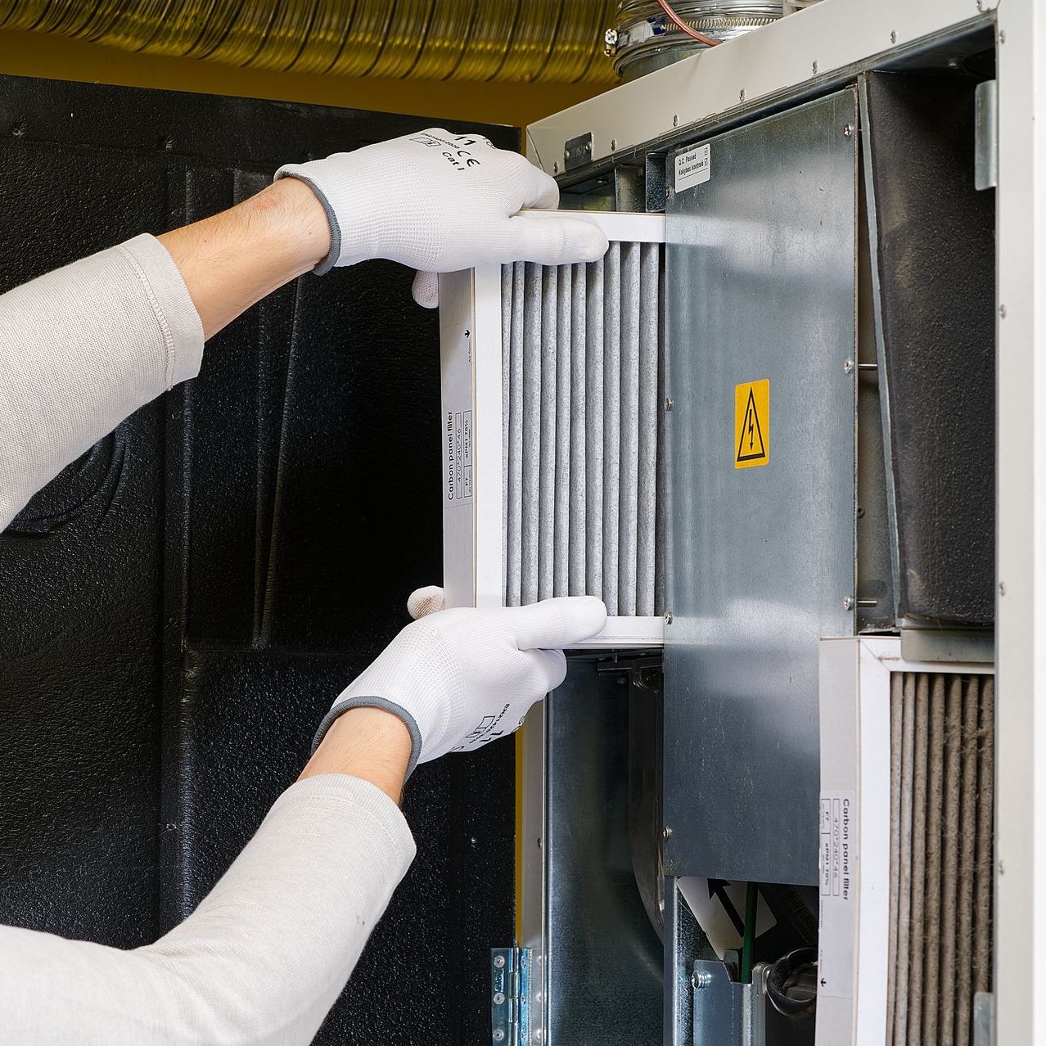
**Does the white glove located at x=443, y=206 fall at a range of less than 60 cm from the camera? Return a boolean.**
False

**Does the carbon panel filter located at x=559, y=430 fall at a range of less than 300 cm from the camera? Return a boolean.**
True

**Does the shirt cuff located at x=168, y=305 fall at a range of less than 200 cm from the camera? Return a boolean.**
True

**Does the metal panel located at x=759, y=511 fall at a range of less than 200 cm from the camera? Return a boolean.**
True

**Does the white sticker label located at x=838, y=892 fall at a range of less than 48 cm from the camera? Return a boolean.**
False

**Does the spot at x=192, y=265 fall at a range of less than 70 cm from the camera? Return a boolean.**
False

